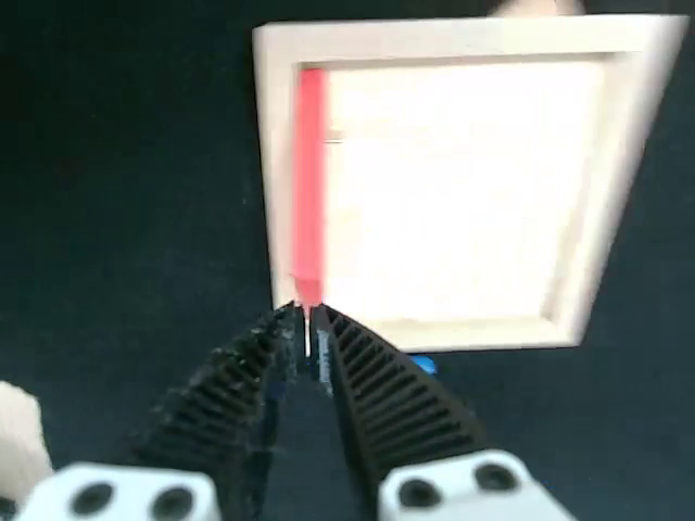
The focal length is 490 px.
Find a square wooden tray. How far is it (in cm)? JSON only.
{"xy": [436, 41], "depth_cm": 15.7}
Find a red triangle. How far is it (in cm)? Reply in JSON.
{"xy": [308, 185], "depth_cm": 17.0}
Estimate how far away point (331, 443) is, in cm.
23.1
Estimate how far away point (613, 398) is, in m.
0.235
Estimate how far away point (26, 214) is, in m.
0.173
